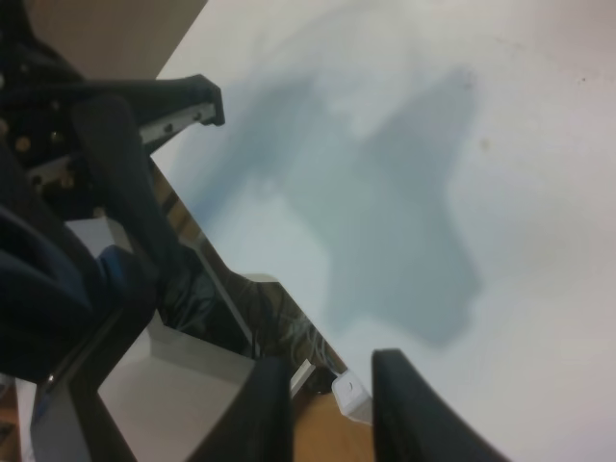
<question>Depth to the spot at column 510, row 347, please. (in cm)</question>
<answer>Around 26.4 cm.</answer>
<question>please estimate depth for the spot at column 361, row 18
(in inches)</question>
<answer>Around 17.4 in.</answer>
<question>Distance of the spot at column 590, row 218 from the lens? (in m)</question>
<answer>Around 0.265 m.</answer>
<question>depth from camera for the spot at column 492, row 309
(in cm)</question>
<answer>Around 27.7 cm.</answer>
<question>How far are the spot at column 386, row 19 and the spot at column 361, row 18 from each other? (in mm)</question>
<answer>Around 27 mm.</answer>
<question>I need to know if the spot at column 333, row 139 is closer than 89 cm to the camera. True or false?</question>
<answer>True.</answer>
